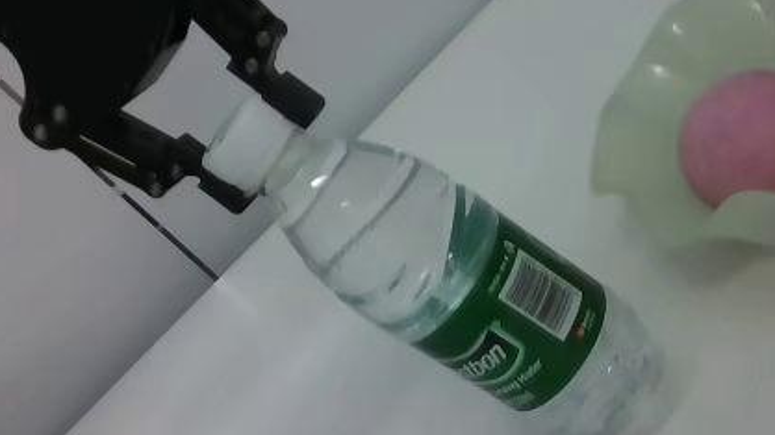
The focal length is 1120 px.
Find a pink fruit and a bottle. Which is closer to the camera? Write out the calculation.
Pink fruit: at (764, 132), depth ≈ 43.2 cm
Bottle: at (410, 248), depth ≈ 37.2 cm
Comparison: 37.2 < 43.2
Answer: bottle
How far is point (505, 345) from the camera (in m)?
0.389
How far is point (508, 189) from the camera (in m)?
0.656
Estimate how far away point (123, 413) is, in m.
0.788
